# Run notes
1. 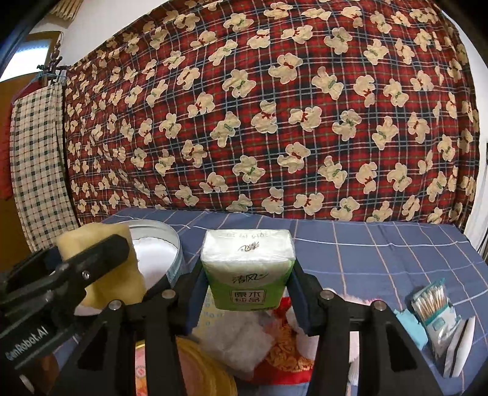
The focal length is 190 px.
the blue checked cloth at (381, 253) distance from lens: 11 in
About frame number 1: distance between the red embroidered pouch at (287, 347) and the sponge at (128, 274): 6 in
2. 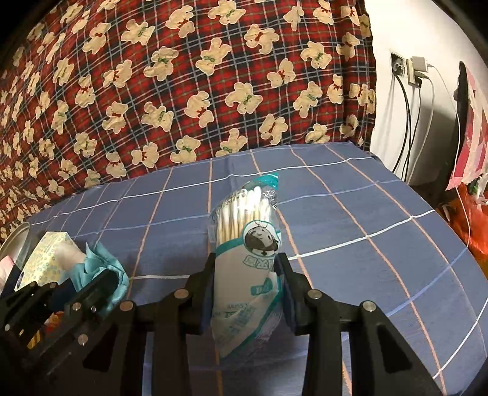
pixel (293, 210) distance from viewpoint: 9 in
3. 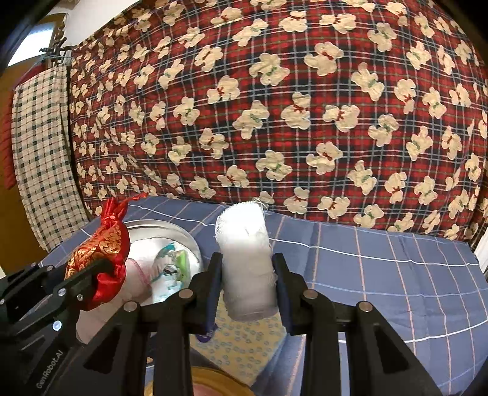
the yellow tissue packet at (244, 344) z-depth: 6 in
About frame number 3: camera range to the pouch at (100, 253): 4 in
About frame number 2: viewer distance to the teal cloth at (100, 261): 4 in
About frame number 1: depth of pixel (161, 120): 17 in
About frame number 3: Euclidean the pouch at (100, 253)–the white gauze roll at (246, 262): 4 in
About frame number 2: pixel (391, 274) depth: 5 in
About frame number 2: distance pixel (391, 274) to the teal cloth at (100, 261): 10 in
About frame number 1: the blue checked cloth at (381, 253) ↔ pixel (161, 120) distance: 24 in
